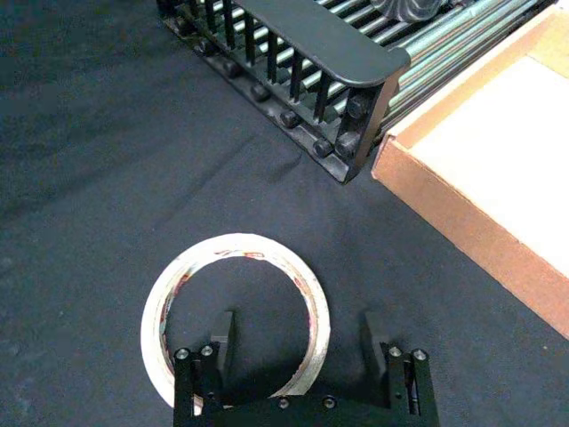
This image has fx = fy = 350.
What's the depth to the point at [20, 196]? Use m.
=> approx. 0.212 m
How much distance separates the camera from the point at [548, 234]? Use m.
=> approx. 0.211 m
I'm wondering how far the point at [548, 234] is from the point at [47, 52]. Use m.
=> approx. 0.381 m
Figure out whether the point at [420, 97] or the point at [47, 52] is nearer the camera.
=> the point at [420, 97]
How far apart are the point at [420, 97] and the point at [42, 181] in real space, point to point? Use m.
=> approx. 0.242 m
